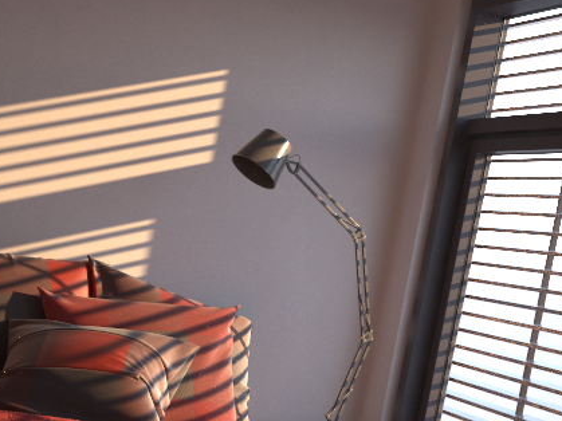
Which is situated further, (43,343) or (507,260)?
(507,260)

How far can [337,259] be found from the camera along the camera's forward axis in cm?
510

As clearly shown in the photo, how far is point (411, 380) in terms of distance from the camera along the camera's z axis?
16.3 ft

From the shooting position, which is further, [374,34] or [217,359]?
[374,34]

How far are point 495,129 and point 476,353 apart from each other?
89 centimetres

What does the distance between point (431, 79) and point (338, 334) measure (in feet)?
3.77

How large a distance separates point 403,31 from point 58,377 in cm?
234

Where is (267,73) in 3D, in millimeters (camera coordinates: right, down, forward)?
(-57, -555, 4957)

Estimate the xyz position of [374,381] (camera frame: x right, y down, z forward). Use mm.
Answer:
(407, 738, 5107)

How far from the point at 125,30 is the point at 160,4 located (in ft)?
0.58

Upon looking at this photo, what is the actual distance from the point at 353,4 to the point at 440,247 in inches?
42.2

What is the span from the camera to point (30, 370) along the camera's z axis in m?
3.65

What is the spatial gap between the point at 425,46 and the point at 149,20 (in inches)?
48.2

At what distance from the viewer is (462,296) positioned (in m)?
4.93

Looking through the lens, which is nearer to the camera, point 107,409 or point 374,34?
point 107,409

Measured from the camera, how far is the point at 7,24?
15.0ft

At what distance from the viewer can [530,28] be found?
4863 millimetres

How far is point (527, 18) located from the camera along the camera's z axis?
490 centimetres

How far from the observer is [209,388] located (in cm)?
408

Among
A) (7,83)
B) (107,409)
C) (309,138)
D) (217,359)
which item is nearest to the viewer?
(107,409)

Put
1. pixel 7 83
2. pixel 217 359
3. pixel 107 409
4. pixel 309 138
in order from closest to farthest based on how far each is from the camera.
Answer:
1. pixel 107 409
2. pixel 217 359
3. pixel 7 83
4. pixel 309 138

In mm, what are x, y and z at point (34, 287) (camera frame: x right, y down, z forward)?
(-891, 277, 4258)

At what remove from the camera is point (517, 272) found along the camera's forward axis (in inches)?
181
